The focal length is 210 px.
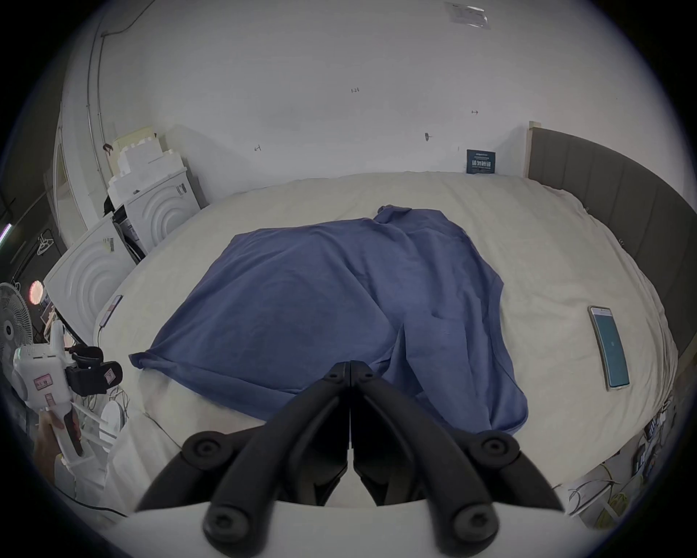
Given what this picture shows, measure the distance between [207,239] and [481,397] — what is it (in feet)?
2.795

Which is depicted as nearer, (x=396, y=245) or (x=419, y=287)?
(x=419, y=287)

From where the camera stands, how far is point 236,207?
0.876 meters

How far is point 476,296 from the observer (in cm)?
27.6

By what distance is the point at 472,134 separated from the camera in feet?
2.552

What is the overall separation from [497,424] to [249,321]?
0.372m

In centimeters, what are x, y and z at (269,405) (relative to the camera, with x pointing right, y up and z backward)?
(-9.3, -14.9, -20.2)

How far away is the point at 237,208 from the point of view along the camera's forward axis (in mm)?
852

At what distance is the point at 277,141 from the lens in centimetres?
99.1

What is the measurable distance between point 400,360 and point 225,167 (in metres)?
1.553

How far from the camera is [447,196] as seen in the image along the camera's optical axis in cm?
57.2

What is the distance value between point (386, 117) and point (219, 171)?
1166 mm

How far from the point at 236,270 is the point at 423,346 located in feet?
1.316

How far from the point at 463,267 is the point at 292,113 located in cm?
116.4

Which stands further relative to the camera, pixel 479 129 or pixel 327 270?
pixel 479 129

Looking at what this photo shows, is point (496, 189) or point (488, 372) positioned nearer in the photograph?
point (488, 372)

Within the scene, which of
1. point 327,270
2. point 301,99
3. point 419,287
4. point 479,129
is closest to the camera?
point 419,287

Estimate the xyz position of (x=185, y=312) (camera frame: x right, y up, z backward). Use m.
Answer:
(-0.341, -0.070, -0.341)

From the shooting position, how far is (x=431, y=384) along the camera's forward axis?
19.8 centimetres

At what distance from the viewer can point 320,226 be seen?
1.601 feet

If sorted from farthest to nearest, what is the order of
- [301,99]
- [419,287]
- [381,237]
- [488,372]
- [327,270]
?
[301,99], [381,237], [327,270], [419,287], [488,372]

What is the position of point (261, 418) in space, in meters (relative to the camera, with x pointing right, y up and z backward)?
(-0.104, -0.165, -0.194)

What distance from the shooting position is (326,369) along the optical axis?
0.238 metres
